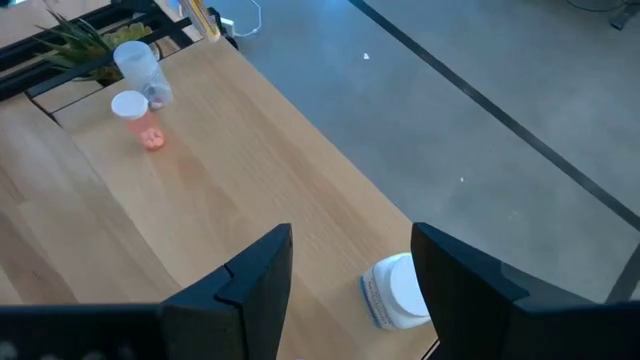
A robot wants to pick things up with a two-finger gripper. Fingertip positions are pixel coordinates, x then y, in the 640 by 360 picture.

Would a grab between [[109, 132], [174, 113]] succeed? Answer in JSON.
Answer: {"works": true}

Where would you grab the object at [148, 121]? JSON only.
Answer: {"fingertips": [[115, 136], [168, 111]]}

